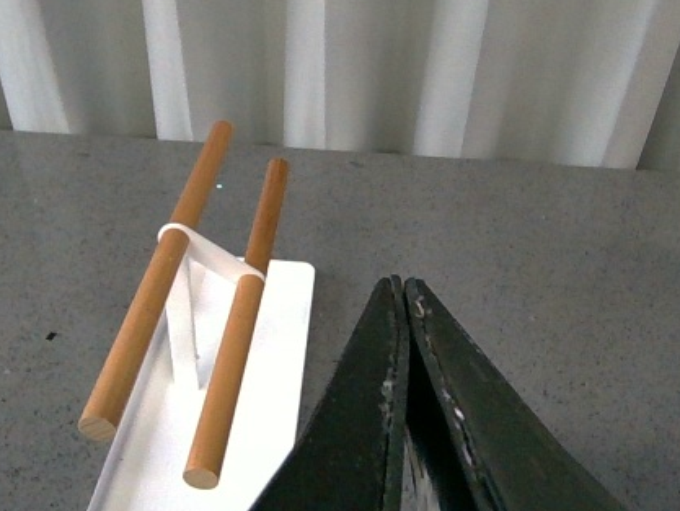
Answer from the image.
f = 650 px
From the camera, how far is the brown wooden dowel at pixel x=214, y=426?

About 274 millimeters

